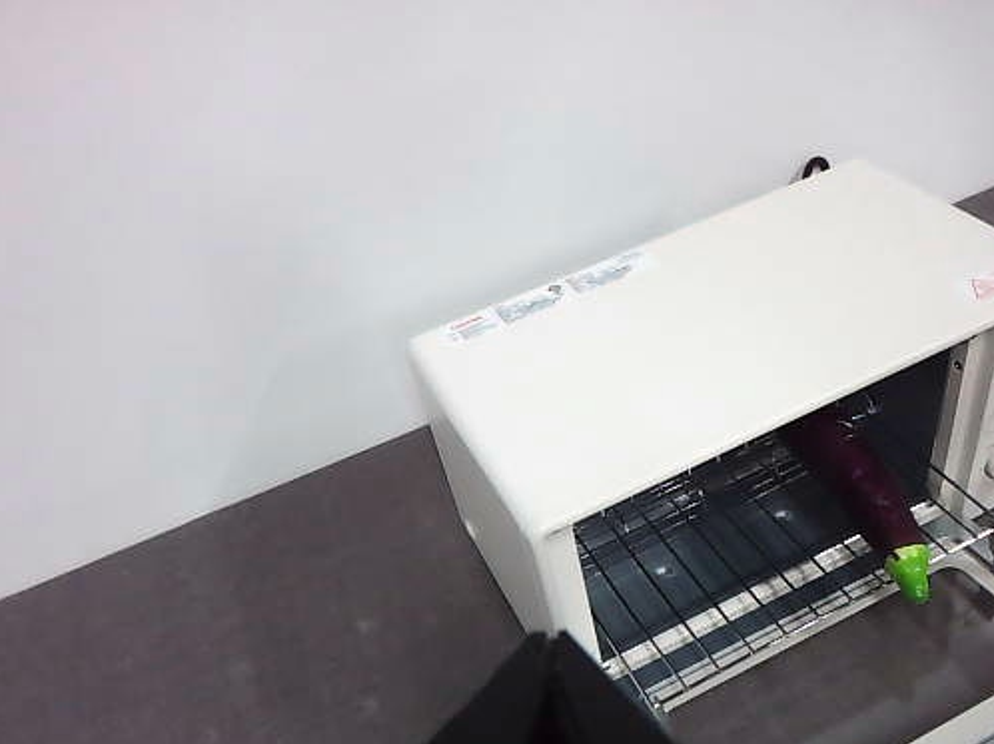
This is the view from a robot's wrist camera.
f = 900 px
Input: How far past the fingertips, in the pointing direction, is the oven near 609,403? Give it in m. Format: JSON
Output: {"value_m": 0.390}
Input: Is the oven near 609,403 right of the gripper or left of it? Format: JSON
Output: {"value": "right"}
